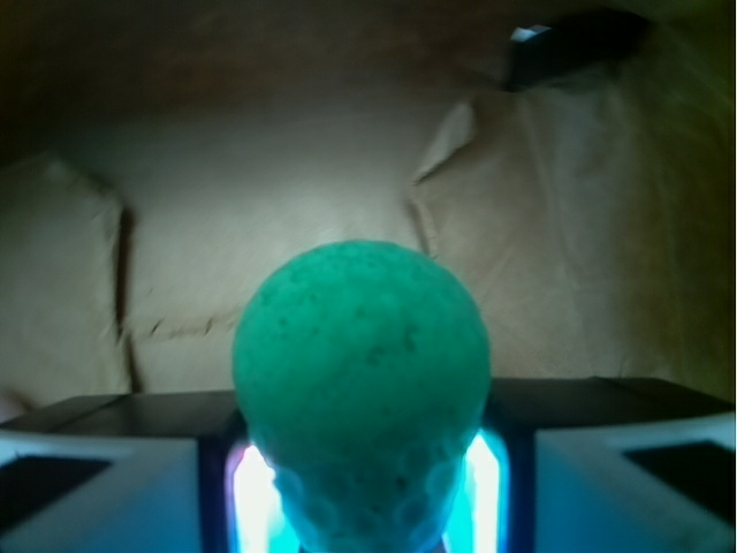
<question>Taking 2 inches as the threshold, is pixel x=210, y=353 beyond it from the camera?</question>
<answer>yes</answer>
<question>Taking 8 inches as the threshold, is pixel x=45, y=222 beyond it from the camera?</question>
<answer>no</answer>
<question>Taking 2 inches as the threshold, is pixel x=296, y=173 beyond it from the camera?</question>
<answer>yes</answer>
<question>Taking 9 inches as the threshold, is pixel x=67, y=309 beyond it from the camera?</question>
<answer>no</answer>
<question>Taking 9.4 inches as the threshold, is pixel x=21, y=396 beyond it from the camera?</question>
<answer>no</answer>
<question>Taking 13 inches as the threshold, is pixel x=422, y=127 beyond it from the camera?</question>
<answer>no</answer>
